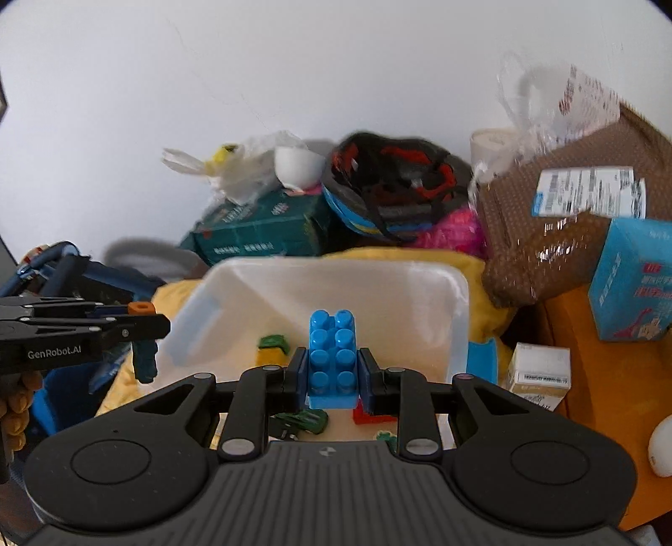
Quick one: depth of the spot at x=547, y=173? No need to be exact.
Close to 307mm.
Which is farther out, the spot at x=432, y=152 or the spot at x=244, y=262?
The spot at x=432, y=152 is farther.
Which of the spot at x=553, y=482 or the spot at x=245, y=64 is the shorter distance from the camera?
The spot at x=553, y=482.
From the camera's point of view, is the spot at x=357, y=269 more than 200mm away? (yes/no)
Yes.
